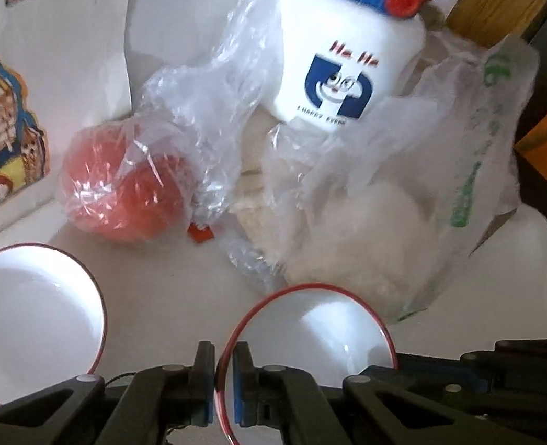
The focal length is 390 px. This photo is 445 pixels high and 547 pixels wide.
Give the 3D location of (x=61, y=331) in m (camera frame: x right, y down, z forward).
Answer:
(-0.119, 0.061, 0.192)

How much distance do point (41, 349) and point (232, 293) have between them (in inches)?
4.72

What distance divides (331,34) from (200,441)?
0.777 feet

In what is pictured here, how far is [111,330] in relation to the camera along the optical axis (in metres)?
0.202

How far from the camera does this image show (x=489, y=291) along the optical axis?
0.986 ft

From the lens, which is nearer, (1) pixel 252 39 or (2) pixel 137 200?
(2) pixel 137 200

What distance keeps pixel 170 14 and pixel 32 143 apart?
0.108 metres

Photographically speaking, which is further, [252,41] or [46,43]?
[252,41]

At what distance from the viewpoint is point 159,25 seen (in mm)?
200

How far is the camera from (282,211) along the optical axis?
0.218 m

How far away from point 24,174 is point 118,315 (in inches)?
3.96

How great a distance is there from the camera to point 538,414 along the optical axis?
0.097m

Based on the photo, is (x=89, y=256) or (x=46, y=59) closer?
(x=46, y=59)

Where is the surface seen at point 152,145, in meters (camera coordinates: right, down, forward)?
(-0.059, -0.039, 0.187)

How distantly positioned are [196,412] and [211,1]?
0.219 meters

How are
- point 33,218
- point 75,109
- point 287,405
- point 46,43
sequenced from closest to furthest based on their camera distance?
point 287,405 → point 46,43 → point 75,109 → point 33,218

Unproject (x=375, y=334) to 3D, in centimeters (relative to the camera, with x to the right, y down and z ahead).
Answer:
(4.8, 5.0, 17.1)

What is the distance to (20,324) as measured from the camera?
185mm

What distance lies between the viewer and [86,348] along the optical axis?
192 millimetres

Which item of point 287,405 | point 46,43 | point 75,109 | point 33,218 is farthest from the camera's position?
point 33,218

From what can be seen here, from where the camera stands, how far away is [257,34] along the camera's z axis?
210 mm

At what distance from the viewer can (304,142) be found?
0.741 ft

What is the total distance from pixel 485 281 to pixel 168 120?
283 millimetres
